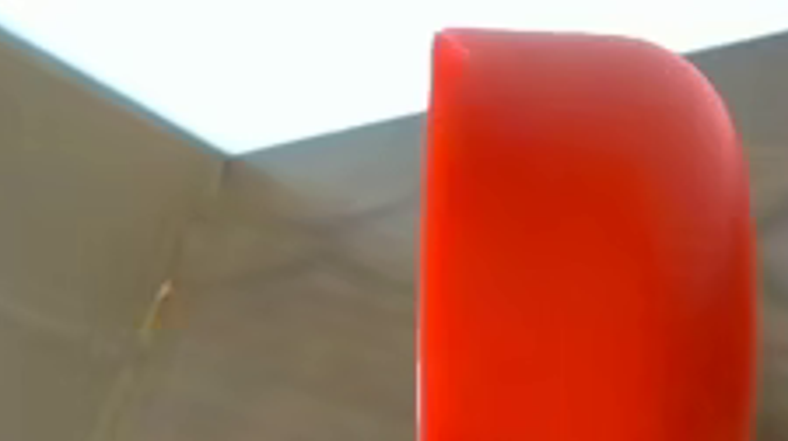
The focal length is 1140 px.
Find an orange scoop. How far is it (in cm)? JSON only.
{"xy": [590, 236], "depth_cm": 9.4}
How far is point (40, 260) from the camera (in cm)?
100.4
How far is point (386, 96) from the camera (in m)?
0.772
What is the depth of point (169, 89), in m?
0.962
